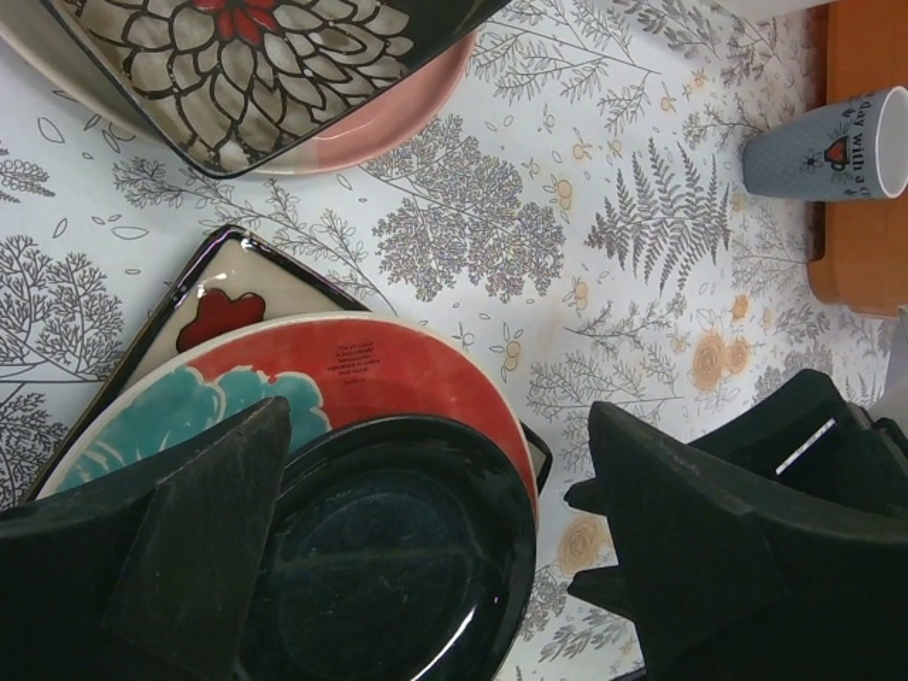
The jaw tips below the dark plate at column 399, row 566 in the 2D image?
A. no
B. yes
A
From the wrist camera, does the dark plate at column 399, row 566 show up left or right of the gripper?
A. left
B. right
A
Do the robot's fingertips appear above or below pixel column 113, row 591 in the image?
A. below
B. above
B
